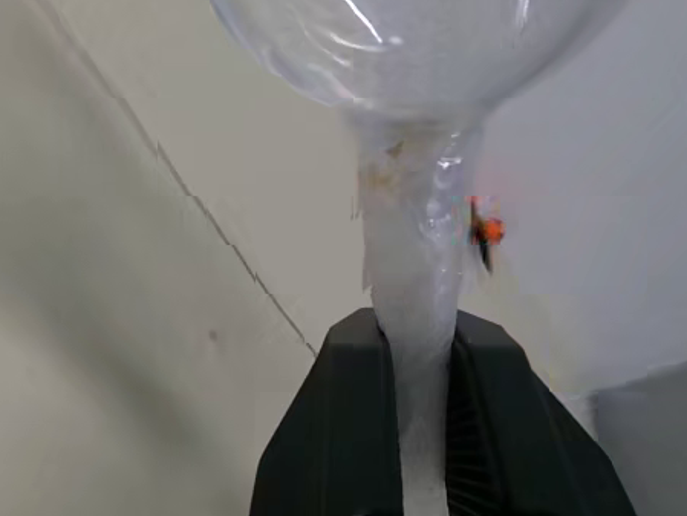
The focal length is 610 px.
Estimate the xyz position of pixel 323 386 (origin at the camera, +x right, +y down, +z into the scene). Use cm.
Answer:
(-0.2, 1.5, 7.0)

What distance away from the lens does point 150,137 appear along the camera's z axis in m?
0.241

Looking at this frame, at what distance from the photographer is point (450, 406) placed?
0.080 meters

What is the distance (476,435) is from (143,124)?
0.210 metres

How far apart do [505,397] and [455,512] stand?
18 millimetres

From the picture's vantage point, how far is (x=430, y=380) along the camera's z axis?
0.081 meters

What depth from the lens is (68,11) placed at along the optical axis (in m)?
0.233

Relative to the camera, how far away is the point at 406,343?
8.0cm

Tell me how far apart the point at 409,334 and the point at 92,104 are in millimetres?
186

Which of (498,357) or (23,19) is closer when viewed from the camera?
(498,357)

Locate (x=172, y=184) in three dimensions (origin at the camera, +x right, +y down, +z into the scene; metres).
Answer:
(-0.067, -0.029, 0.239)

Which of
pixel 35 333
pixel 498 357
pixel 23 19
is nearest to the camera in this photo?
pixel 498 357

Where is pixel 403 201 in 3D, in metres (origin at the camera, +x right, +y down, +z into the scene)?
(0.008, -0.008, 0.085)

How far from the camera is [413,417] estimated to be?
0.082m

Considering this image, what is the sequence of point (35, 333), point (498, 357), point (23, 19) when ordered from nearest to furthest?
point (498, 357), point (35, 333), point (23, 19)

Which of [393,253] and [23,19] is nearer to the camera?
[393,253]

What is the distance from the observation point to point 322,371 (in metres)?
0.072

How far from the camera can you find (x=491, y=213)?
0.683 meters

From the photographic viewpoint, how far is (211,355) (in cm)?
21.1

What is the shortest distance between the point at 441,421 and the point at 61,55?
20.3cm

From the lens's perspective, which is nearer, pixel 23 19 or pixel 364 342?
pixel 364 342

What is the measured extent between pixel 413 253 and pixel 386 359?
0.016m
